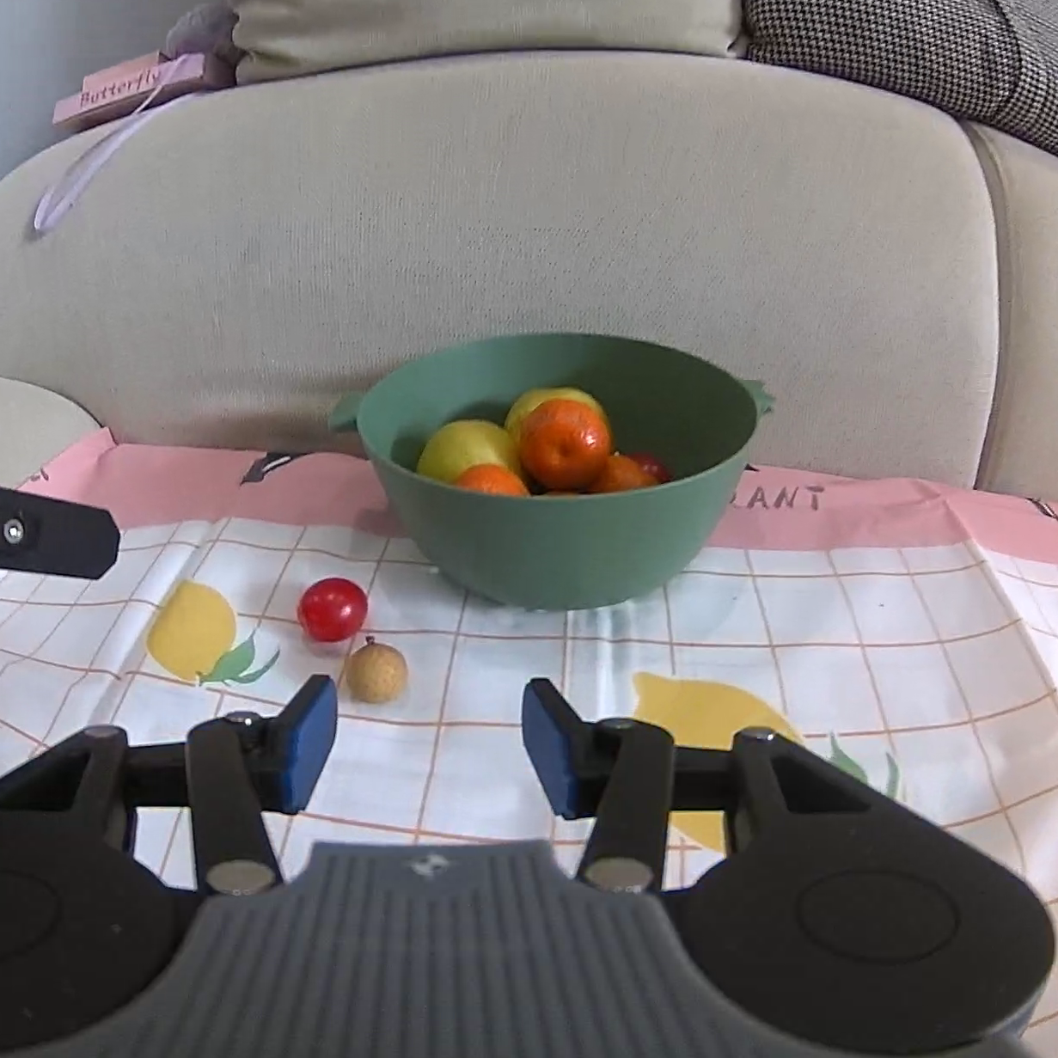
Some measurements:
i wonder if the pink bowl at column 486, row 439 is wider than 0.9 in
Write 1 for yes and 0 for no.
Not in view

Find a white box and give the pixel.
No white box in view

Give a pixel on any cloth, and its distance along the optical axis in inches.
column 827, row 639, 10 in

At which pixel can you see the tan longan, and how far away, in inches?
column 376, row 671, 10 in

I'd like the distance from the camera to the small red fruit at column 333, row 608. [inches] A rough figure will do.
11

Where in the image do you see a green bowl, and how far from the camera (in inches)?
column 552, row 553, 10 in

